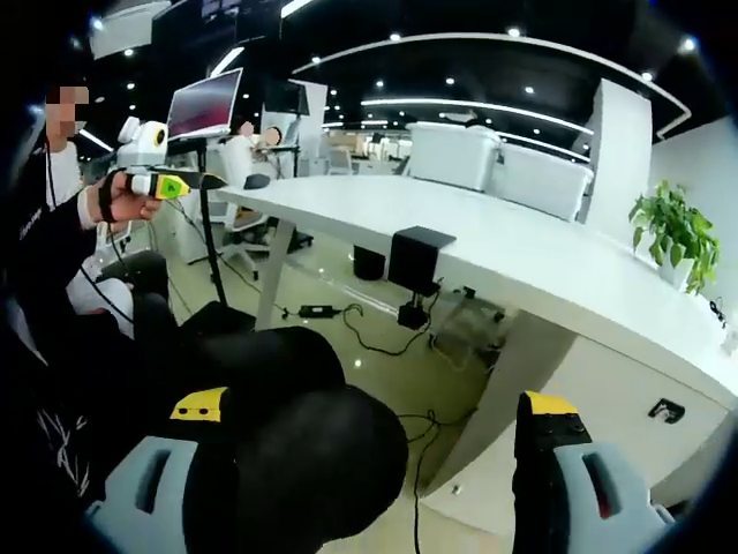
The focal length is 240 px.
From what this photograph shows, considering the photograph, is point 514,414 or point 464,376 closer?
point 514,414

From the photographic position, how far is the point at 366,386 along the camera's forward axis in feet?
3.02

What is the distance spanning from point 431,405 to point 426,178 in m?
1.02

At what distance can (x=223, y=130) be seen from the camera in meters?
0.55

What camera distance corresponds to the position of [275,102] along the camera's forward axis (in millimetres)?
1451

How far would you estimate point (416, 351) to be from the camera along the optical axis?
112.7 centimetres

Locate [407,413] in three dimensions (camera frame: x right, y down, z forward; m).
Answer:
(0.106, 0.511, 0.813)

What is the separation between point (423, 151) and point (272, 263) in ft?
2.73

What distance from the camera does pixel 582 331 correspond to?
15.5cm

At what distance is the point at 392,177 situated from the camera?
41.36 inches

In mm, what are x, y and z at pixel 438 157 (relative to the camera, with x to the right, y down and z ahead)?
(273, -552, 1003)

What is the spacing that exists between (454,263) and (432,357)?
0.98 meters

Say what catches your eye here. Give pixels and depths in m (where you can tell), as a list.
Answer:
- long white desk [554, 248]
- person [52, 231]
- black fixture [418, 256]: 0.232 m
- floor [381, 341]: 1.170 m

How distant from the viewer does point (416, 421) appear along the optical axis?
779mm

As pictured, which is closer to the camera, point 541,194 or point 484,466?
point 484,466

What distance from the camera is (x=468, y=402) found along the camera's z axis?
86.5 centimetres

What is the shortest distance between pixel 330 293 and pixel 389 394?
2.616ft
